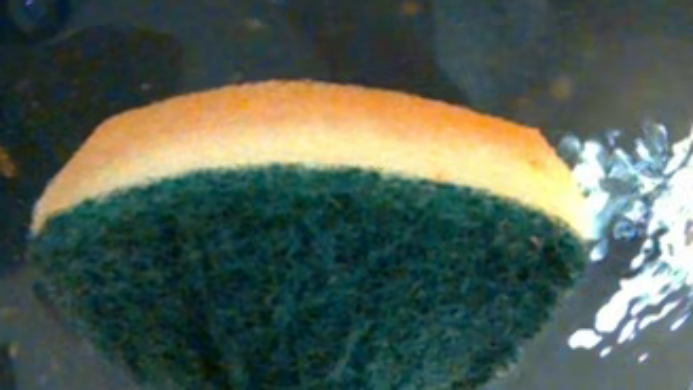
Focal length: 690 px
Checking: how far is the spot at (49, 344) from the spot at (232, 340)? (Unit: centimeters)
8.2
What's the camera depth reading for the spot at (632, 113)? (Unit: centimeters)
20.7
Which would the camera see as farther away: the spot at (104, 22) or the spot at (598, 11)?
spot at (598, 11)
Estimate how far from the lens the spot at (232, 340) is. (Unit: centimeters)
8.2
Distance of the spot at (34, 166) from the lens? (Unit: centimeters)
13.4
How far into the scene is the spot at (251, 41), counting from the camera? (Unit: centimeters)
14.8
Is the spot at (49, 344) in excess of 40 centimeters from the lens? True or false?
false
